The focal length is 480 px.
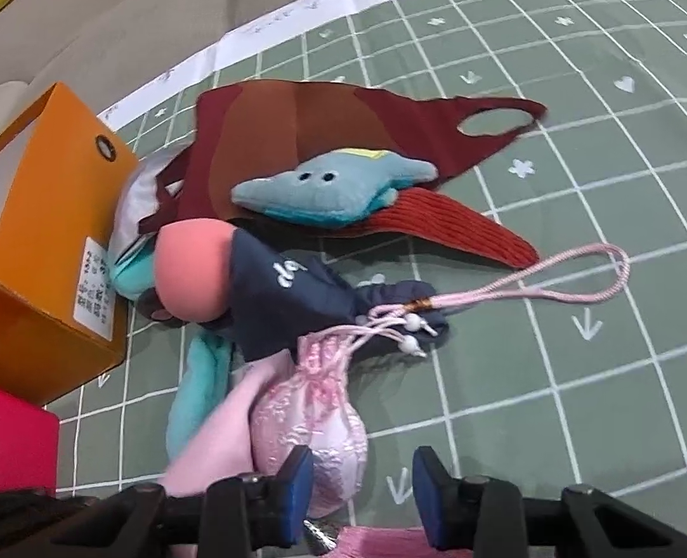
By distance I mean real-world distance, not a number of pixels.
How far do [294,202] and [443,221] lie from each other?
0.068 m

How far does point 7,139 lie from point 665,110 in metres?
0.486

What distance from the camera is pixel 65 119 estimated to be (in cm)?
29.8

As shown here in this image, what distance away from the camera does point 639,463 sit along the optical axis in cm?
14.5

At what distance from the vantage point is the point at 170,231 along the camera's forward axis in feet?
0.713

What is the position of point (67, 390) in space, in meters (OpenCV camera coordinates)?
(-0.190, 0.070, 0.280)

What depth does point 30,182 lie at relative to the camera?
0.242m

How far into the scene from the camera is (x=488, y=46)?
0.304 m

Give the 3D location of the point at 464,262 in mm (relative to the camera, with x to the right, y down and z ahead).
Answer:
(57, -9, 219)

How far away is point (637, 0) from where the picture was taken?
287 mm

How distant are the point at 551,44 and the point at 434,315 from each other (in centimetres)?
23.0

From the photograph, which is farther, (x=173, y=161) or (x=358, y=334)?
(x=173, y=161)

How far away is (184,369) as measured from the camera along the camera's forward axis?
0.251 metres

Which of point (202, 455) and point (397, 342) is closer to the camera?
point (202, 455)

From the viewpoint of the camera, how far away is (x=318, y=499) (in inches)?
6.33

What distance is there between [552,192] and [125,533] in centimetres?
22.8

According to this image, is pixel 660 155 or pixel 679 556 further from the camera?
pixel 660 155

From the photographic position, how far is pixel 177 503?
88 millimetres

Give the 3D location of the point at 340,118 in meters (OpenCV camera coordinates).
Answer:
(-0.002, -0.102, 0.290)

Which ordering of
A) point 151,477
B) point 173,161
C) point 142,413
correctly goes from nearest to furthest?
point 151,477 → point 142,413 → point 173,161

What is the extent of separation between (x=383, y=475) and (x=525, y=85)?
0.244m

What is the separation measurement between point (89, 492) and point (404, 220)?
0.235 meters

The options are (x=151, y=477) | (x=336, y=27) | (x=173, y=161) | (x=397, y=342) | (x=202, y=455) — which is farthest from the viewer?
(x=336, y=27)
